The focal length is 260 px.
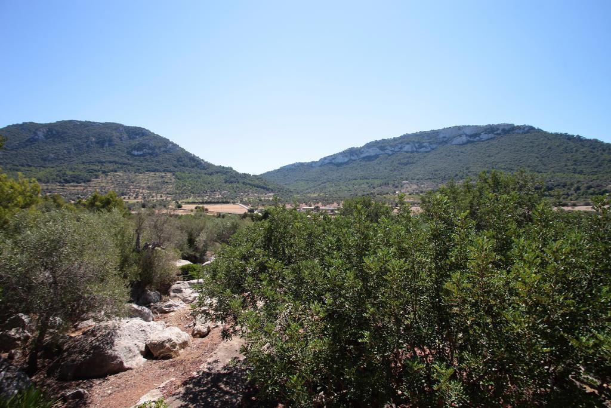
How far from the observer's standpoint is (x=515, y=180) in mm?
22188

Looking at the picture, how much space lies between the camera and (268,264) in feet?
32.6

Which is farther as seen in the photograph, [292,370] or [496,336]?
[292,370]

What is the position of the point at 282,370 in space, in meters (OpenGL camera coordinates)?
(-0.57, -4.11, -6.49)

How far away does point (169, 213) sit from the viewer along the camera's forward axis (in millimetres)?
39438

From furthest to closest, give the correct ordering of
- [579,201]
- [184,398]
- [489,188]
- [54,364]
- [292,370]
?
[579,201] > [489,188] > [54,364] > [184,398] > [292,370]

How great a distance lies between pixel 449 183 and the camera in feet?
94.3

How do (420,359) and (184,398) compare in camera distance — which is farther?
(184,398)

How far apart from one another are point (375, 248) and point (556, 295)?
14.0 feet

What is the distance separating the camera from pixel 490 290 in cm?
579

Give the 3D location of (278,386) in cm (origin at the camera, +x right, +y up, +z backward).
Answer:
(-66, -452, -653)

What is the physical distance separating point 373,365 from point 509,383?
2786 mm

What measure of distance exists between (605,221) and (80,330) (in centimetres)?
2798

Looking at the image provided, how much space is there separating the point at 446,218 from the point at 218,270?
9676 millimetres

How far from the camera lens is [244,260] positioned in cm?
1272

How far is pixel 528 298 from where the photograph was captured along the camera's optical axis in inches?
213

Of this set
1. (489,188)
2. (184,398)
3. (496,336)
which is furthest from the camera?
(489,188)

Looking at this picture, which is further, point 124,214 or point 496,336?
point 124,214

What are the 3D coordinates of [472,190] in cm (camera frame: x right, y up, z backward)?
(1545, 127, -2427)

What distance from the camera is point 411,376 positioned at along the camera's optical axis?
5.75m

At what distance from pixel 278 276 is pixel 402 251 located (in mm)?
4931

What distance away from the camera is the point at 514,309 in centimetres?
575

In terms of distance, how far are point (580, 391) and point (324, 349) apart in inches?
196
